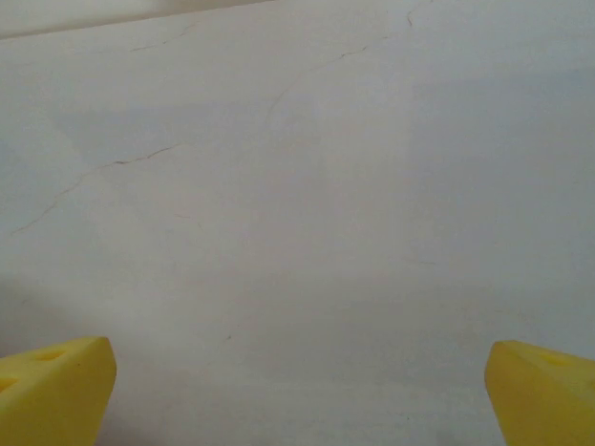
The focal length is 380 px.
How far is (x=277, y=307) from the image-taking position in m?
0.18

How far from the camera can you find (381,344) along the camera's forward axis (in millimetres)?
157

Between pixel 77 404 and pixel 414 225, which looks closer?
pixel 77 404

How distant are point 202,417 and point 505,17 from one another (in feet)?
1.11

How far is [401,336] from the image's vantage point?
15.8cm

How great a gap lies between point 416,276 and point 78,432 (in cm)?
14.0

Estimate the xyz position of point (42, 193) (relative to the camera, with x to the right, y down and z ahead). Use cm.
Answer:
(-17.9, -2.1, 25.9)

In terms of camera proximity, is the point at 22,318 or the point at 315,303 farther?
the point at 22,318

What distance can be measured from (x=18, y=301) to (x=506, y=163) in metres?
0.28

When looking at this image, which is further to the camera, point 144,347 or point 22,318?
point 22,318

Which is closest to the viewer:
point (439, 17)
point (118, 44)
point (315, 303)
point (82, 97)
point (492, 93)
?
point (315, 303)

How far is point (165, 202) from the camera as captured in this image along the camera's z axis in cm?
23.1

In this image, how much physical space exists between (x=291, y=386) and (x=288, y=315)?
0.03m

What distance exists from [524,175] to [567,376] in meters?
0.15

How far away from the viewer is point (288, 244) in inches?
7.73

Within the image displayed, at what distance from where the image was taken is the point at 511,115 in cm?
22.4

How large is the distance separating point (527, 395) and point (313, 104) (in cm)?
22.4

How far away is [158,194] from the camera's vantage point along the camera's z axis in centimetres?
23.7

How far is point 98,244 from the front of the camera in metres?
0.22

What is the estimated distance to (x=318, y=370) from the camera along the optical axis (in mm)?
155

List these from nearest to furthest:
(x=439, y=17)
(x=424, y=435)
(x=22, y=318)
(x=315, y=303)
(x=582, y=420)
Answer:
(x=582, y=420), (x=424, y=435), (x=315, y=303), (x=22, y=318), (x=439, y=17)

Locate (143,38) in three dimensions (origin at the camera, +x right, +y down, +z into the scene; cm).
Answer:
(-16.0, -19.2, 38.6)

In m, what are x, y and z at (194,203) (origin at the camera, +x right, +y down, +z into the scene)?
(-0.062, -0.011, 0.226)
